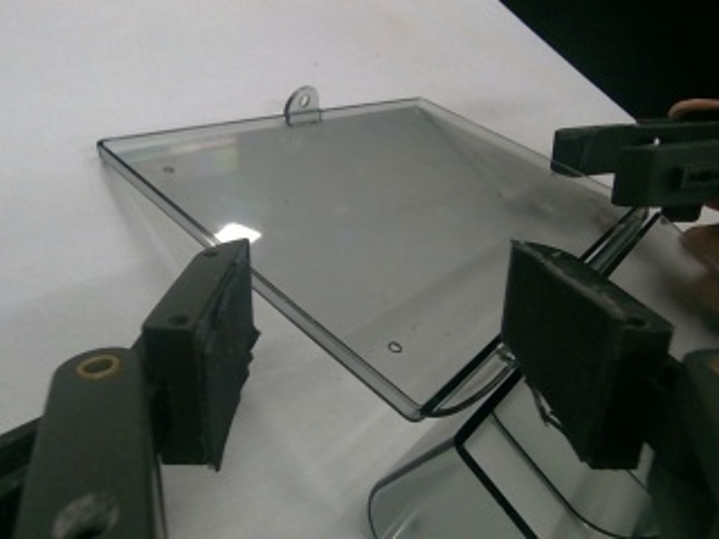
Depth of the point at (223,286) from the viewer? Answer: 81mm
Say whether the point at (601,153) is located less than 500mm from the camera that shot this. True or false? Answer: true
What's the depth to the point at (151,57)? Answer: 189mm
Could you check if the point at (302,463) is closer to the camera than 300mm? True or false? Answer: true
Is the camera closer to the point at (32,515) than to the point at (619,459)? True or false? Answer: true
